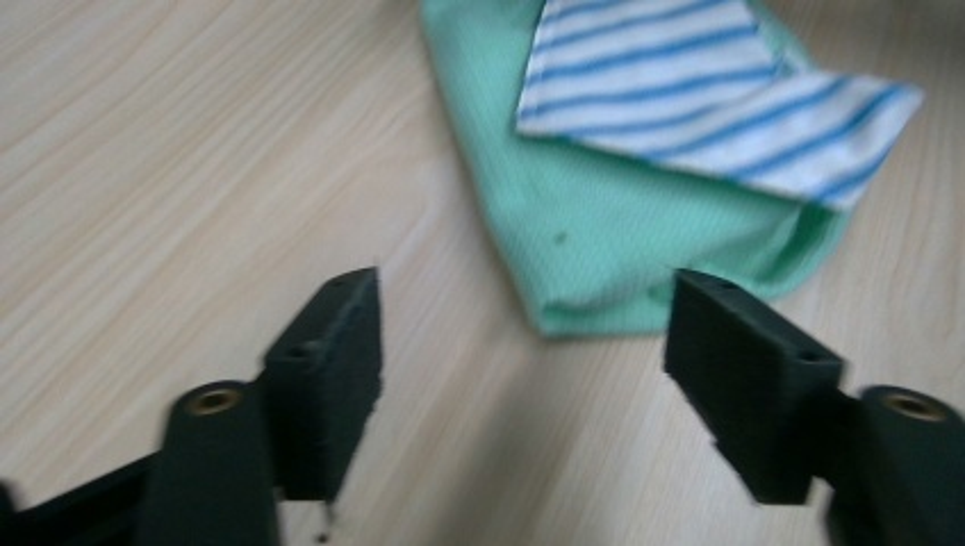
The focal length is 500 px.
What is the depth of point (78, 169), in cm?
16.7
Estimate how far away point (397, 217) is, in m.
0.162
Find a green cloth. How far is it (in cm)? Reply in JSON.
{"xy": [601, 221], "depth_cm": 14.7}
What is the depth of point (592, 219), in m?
0.147
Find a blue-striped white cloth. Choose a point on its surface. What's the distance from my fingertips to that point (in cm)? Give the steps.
Where the fingertips would meet: pixel (524, 306), depth ≈ 11.4 cm
Blue-striped white cloth: pixel (661, 85), depth ≈ 16.8 cm
Forward = object depth - fingertip depth = 16.8 - 11.4 = 5.4 cm
Right of the fingertips ≈ 5.1 cm
Down from the fingertips ≈ -7.2 cm
Total distance = √(forward² + right² + down²) = √(5.4² + 5.1² + (-7.2)²) = 10.3 cm
